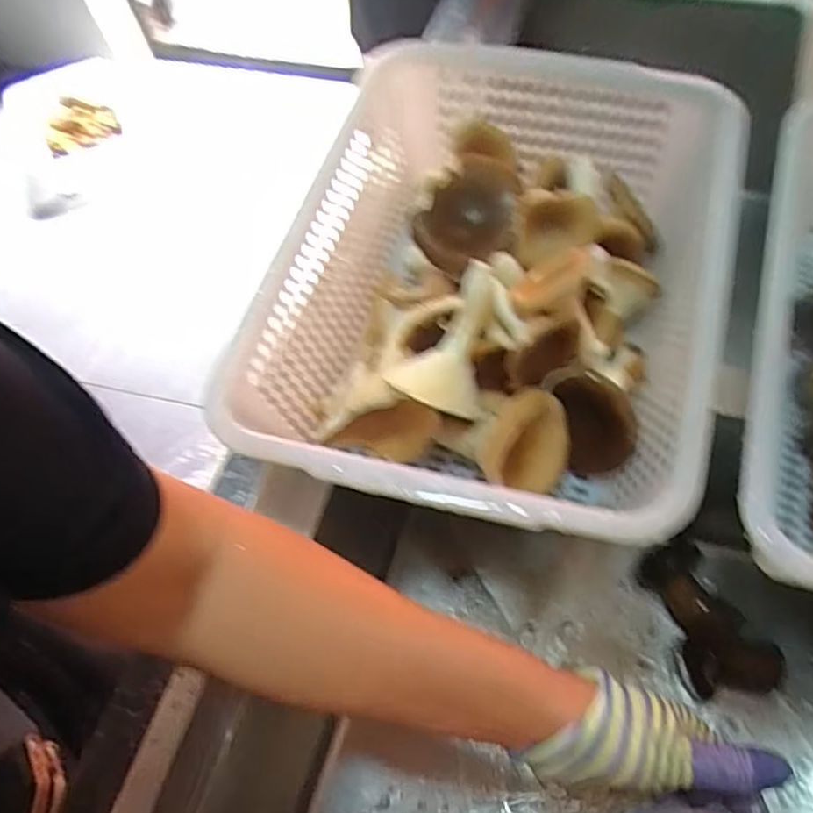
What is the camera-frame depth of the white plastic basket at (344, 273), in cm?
48.4
